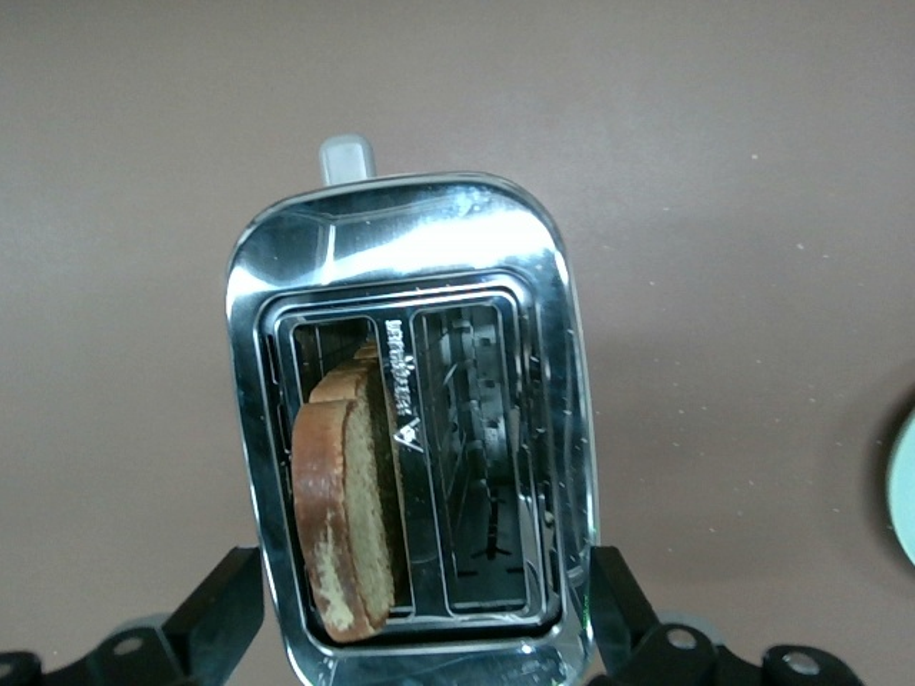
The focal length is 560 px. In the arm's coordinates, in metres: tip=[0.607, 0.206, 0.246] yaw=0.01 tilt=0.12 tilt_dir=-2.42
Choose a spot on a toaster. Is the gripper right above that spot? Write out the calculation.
Toaster: at (431, 236)
Spot straight below the gripper: (456, 456)
Gap right in the picture: about -0.007 m
Gap up in the picture: about 0.097 m
Picture right, in the arm's axes = (cos(yaw), sin(yaw)) = (cos(0.01), sin(0.01)) = (1.000, 0.010)
Picture up, in the arm's axes = (-sin(yaw), cos(yaw)) = (-0.010, 1.000)
Move = gap right * picture right + gap up * picture up = -0.007 * (1.000, 0.010) + 0.097 * (-0.010, 1.000) = (-0.008, 0.097) m
New position = tip + move = (0.607, 0.206) + (-0.008, 0.097) = (0.599, 0.303) m
Distance to move = sqrt((-0.008)^2 + 0.097^2) = 0.097 m
Lined up (within 0.02 m)? 0.097 >= 0.02, so no
